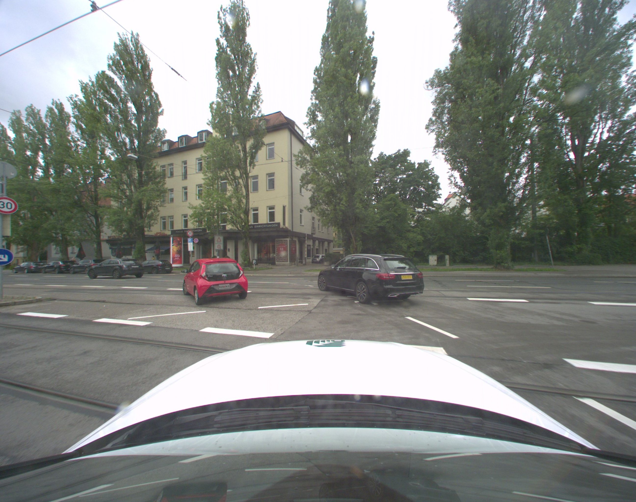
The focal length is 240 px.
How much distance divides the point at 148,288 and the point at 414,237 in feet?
78.6

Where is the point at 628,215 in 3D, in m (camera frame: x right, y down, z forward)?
(29.39, -3.27, 22.84)

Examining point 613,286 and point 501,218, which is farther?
point 501,218

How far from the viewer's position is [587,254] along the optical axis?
20.6 meters

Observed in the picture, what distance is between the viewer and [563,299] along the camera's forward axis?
23.5 ft

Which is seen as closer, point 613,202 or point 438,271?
point 438,271

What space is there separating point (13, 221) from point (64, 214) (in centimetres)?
943

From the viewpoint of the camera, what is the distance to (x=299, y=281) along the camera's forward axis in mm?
13656

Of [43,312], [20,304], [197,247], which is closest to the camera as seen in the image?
[43,312]

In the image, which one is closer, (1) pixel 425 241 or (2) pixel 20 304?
(2) pixel 20 304

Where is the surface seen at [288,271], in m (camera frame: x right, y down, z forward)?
(-3.15, 1.99, 21.93)

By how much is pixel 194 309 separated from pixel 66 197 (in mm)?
37745

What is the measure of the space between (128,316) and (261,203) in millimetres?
27109

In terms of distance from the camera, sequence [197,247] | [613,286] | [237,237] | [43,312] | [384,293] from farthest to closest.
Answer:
[197,247]
[237,237]
[613,286]
[43,312]
[384,293]

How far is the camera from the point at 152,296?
30.6ft

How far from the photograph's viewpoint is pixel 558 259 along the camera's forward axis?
22.7 meters

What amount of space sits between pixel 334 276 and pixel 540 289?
780cm

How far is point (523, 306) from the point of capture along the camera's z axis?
21.0 ft

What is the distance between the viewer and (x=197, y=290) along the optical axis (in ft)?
25.2

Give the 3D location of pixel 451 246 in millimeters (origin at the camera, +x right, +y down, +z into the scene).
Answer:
(13389, -318, 24631)

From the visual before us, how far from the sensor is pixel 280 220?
3092cm

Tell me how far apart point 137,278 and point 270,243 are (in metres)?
17.2

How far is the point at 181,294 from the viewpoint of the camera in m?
9.63
